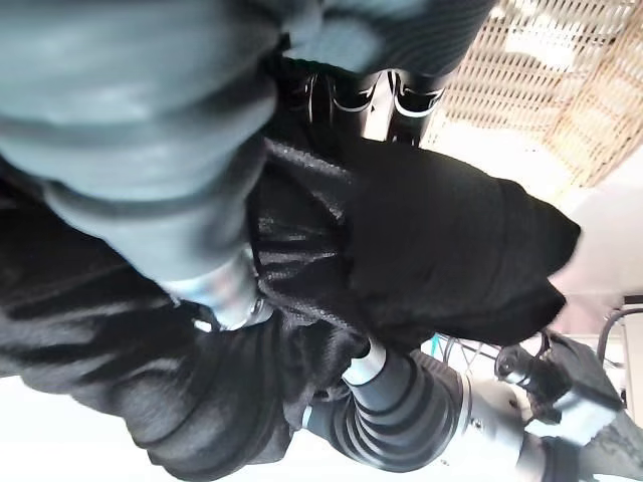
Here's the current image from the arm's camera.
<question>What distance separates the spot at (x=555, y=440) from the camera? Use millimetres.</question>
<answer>174 millimetres</answer>
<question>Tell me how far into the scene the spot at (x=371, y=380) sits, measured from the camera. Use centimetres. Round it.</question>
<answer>16 centimetres</answer>
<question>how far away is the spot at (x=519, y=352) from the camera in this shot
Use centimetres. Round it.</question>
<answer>19 centimetres</answer>
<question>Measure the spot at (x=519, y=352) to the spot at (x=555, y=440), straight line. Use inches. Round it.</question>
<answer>2 inches</answer>
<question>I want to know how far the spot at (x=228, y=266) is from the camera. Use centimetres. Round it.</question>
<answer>9 centimetres</answer>
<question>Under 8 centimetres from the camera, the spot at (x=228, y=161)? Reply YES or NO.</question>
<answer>YES</answer>
